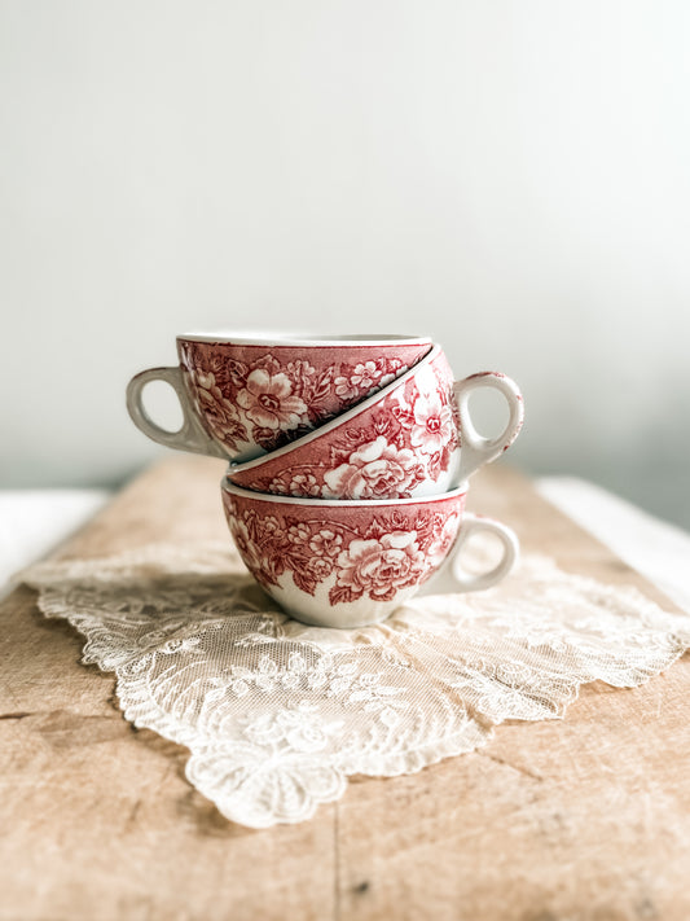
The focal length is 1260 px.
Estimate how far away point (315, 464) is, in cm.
46.6
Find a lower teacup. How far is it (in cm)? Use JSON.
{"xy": [355, 549], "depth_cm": 47.5}
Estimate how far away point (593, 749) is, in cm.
41.3
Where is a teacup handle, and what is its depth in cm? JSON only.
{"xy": [467, 429], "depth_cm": 48.7}
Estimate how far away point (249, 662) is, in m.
0.470
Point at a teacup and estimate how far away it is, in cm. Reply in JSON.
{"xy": [267, 386], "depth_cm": 46.4}
